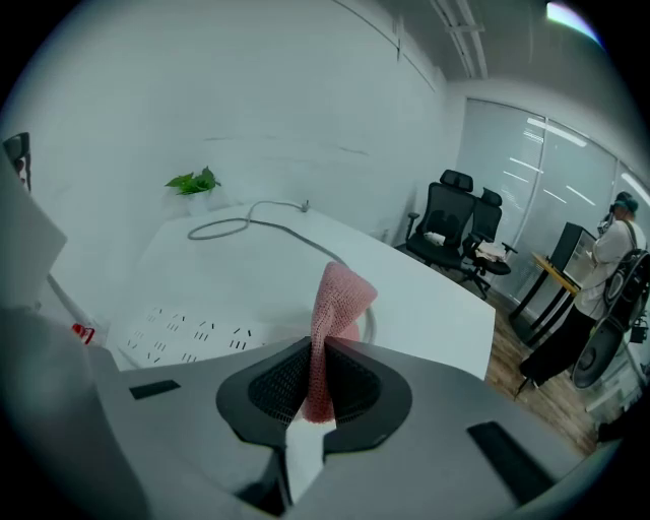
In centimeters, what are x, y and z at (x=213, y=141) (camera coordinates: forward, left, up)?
(46.5, 46.4, 51.3)

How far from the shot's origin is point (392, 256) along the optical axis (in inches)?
13.74

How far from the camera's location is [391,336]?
0.175 m

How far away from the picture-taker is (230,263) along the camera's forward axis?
28.1 cm

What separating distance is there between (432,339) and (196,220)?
752 mm

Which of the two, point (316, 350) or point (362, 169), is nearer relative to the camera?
point (316, 350)

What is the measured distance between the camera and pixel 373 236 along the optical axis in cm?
154.0

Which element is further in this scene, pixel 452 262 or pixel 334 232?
pixel 452 262

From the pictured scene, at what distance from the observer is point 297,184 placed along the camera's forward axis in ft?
2.642

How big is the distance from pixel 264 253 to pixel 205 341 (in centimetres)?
22.4

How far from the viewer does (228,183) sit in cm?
59.5

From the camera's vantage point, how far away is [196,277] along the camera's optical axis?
0.235 metres

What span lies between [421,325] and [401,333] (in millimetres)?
40

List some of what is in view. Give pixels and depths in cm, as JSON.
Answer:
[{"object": "pink knitted cloth", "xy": [335, 306], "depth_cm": 11.3}, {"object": "power strip", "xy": [193, 330], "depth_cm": 12.6}]

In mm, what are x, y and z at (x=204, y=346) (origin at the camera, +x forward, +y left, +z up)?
(115, 114, -81)

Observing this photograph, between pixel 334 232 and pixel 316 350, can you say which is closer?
pixel 316 350

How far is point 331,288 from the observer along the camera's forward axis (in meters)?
0.117

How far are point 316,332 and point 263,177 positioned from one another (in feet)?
2.639
